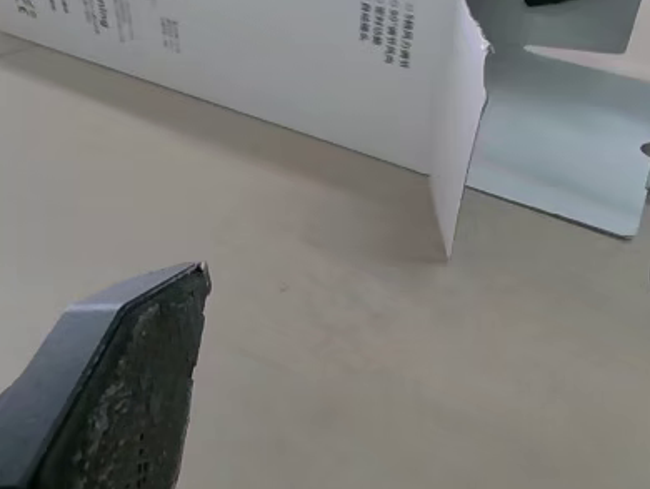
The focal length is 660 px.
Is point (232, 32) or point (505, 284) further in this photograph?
point (232, 32)

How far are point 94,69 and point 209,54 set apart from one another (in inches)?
2.74

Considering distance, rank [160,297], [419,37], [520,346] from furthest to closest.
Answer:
1. [419,37]
2. [520,346]
3. [160,297]

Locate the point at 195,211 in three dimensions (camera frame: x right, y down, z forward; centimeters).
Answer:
(-4.6, -1.2, 24.4)

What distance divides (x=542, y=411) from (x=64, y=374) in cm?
14.1

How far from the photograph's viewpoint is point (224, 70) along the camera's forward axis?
298mm

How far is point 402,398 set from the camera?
177mm

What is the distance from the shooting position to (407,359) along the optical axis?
18.9cm

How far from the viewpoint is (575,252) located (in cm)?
24.0

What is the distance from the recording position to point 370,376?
0.602 ft

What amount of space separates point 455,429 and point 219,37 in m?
0.20

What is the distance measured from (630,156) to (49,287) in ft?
0.83

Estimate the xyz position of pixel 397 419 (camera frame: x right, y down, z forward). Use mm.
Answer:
(19, 46, 171)

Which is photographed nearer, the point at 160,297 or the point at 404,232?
the point at 160,297

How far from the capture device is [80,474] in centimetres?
6.4

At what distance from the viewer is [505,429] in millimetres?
170

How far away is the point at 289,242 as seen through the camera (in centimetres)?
23.1

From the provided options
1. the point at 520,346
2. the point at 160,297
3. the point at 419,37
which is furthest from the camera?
the point at 419,37

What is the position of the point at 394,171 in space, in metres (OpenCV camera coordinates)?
(0.030, -0.031, 0.279)

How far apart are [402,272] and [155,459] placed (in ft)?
0.50

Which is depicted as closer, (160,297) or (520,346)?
(160,297)

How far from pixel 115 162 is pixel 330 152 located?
8.7 cm

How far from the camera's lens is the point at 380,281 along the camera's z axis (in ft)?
0.72
